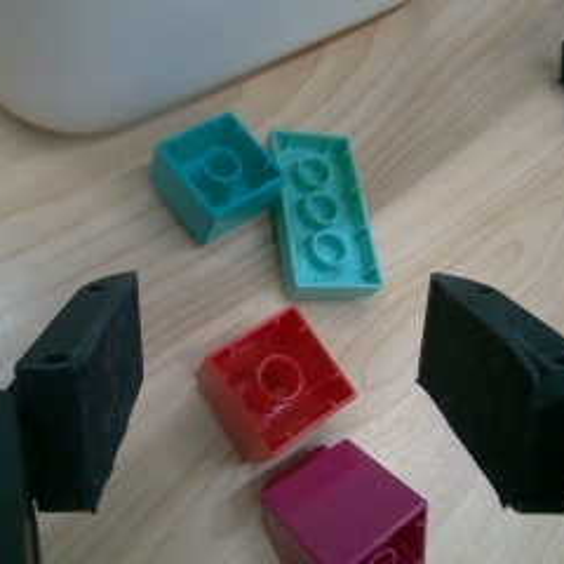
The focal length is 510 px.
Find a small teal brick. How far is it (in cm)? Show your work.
Pixel: (217, 177)
Opposite edges: (167, 203), (262, 146)
Apparent size = √((262 - 167)² + (203 - 146)²) = 111 px
True size ≈ 3.7 cm
Depth = focal length · true size / apparent size = 510 · 3.7 / 111 = 17.0 cm
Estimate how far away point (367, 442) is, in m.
0.161
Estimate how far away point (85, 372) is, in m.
0.072
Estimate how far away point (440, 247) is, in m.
0.203
